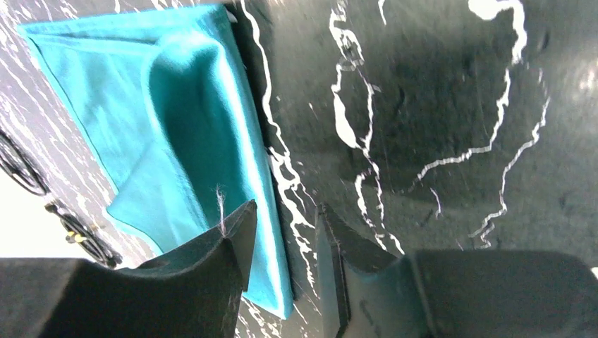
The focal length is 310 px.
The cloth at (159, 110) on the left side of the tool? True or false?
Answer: true
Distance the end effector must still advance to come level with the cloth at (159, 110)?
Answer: About 0.050 meters.
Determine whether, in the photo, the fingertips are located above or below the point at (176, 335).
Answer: Above.
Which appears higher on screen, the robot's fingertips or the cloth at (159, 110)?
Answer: The cloth at (159, 110).
